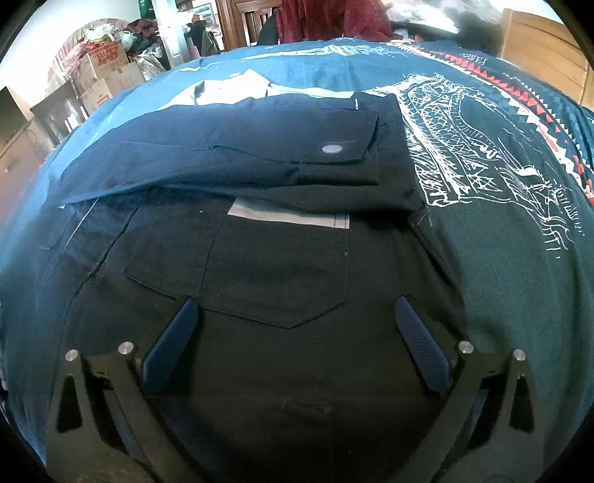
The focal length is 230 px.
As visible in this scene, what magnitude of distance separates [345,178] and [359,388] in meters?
0.12

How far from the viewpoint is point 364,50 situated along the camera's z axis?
0.51 m

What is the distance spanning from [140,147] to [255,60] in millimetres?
474

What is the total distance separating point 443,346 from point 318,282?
2.54 inches

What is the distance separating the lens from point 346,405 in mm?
72

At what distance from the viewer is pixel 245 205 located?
0.481ft

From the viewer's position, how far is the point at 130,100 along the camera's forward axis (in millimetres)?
458

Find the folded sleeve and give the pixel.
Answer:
(230,148)

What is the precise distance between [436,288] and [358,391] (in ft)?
0.20

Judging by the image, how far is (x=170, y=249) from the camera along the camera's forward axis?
12.9 cm

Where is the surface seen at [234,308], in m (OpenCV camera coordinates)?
(-0.029, 0.034, 0.103)

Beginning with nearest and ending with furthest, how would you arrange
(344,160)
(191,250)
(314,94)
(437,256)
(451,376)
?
(451,376), (437,256), (191,250), (344,160), (314,94)

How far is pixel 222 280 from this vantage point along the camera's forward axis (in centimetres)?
11.3

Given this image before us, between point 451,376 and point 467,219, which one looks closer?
point 451,376

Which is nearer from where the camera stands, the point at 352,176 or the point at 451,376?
the point at 451,376

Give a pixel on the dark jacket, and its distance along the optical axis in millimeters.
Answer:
(278, 268), 115 millimeters

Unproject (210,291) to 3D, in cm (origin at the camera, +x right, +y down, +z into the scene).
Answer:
(-4.3, 2.8, 11.0)

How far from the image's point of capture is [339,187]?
5.50 inches

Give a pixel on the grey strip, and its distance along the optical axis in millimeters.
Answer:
(290, 217), 136 millimeters

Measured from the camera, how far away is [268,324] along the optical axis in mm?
97
